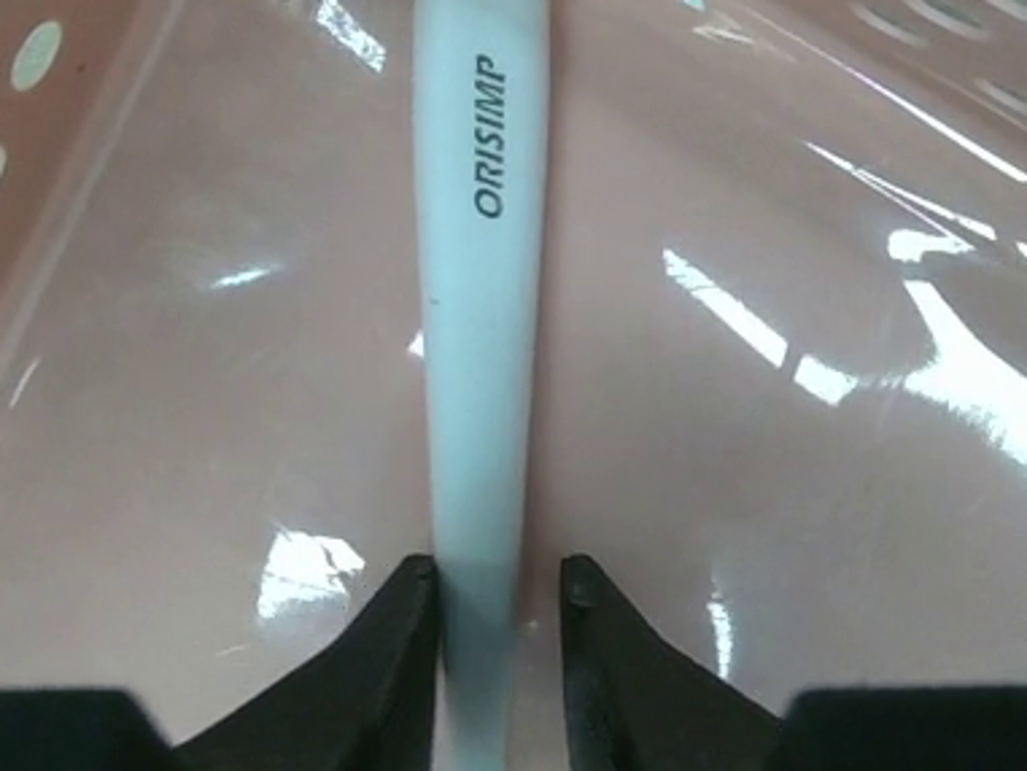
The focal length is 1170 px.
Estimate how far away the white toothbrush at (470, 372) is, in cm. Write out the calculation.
Physical span ≈ 1.3 cm
Endpoints: (424, 372), (532, 372)
Span in pixels = 532 - 424 = 108 px
Distance from the camera = focal length × physical span / span in pixels = 1170 × 1.3 / 108 = 14.1 cm
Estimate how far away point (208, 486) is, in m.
0.151
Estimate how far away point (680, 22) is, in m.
0.137
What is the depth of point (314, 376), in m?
0.148
